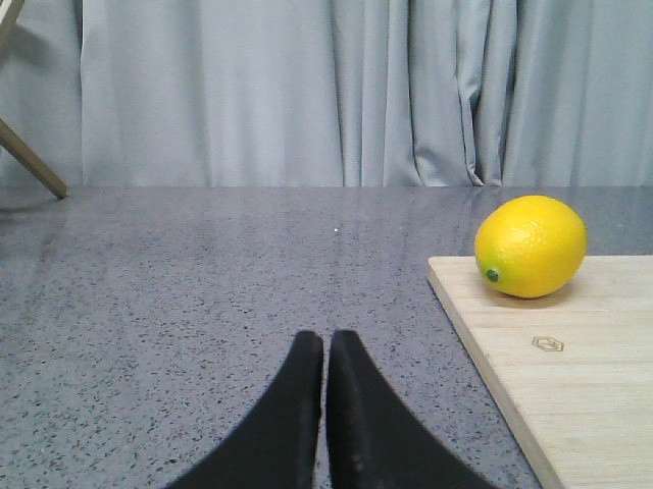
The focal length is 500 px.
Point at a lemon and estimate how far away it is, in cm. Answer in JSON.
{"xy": [531, 248], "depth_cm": 32.2}
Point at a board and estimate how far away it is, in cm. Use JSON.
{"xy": [571, 387], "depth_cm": 25.7}
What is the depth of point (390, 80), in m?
0.693
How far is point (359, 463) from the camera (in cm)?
6.8
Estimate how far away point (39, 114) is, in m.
0.696
